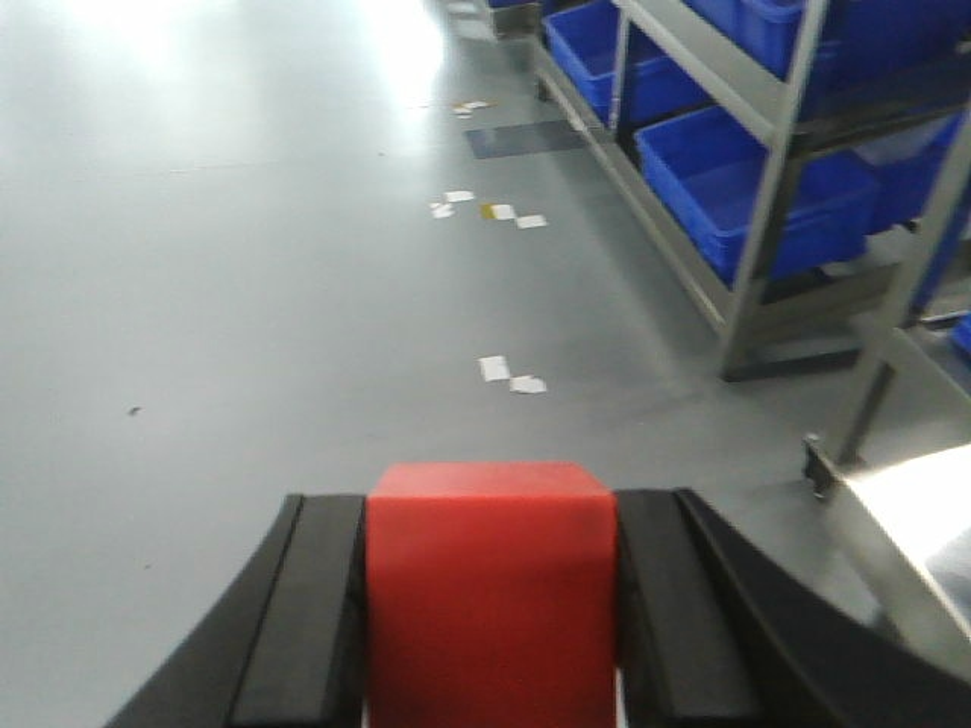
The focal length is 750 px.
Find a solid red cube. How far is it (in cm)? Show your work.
Position in the image: (490, 554)
Endpoints: (367, 595), (613, 595)
Span in the image = 613 - 367 = 246 px
Physical span ~ 3.2 cm
Depth = focal length * physical span / span in the image = 750 * 3.2 / 246 = 9.8 cm
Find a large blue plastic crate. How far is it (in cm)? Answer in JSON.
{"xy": [703, 163], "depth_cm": 170.7}
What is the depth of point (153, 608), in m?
1.130
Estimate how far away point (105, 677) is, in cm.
105.8
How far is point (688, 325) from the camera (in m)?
1.594
